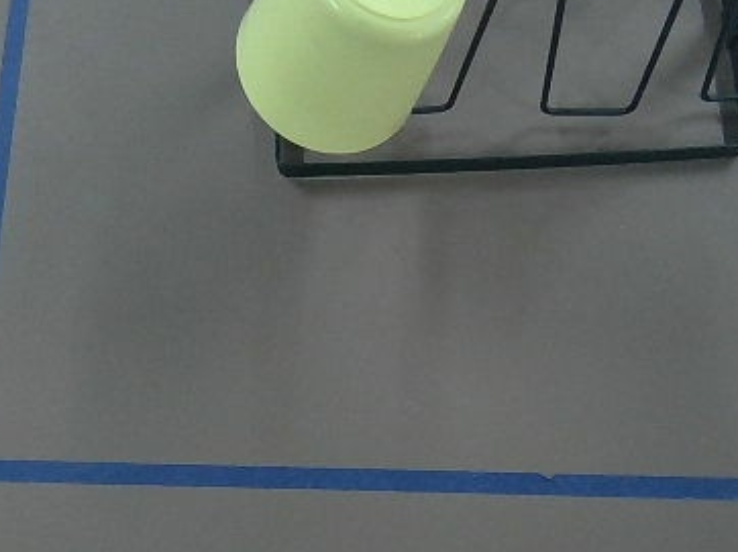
Input: For this image, determine the depth of pixel (657, 161).
Output: 45.9 centimeters
Input: Work out how far pixel (641, 343) is from the camera's viewpoint.
Output: 43.8 centimeters
Input: For this image, is pixel (361, 253) less than 100 centimeters away from the camera? (Y/N)
Output: Y
Input: Estimate depth: pixel (147, 333).
Output: 45.2 centimeters
